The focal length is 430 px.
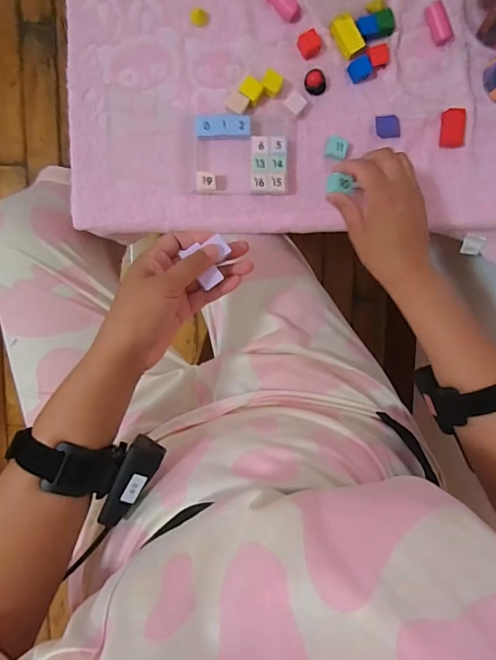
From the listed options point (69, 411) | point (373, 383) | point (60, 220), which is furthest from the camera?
point (60, 220)

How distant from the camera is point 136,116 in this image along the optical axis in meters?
0.50

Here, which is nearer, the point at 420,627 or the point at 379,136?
the point at 420,627

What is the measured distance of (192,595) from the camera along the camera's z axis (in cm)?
23.7

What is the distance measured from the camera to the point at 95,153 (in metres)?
0.50

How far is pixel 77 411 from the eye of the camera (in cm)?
33.6

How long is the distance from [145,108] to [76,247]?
190 millimetres

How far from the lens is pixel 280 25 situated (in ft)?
1.62

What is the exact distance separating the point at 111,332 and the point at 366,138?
0.39 m

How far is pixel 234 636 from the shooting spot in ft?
0.71

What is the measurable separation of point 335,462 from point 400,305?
161 mm

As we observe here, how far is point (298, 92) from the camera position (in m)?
0.49

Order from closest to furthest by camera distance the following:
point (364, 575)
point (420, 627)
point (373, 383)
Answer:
1. point (420, 627)
2. point (364, 575)
3. point (373, 383)

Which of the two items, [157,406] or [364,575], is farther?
[157,406]

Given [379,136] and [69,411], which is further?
[379,136]

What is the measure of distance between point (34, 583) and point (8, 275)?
336 mm

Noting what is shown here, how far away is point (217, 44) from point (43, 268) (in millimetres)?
335

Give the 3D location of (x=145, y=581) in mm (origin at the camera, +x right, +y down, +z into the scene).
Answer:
(-56, 139, 246)

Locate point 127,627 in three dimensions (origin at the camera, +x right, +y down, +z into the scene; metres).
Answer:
(-0.060, 0.149, 0.225)

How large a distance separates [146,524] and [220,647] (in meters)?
0.15

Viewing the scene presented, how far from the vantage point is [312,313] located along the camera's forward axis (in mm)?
512

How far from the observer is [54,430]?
0.34 m

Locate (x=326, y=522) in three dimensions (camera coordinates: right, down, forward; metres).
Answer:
(0.047, 0.113, 0.259)
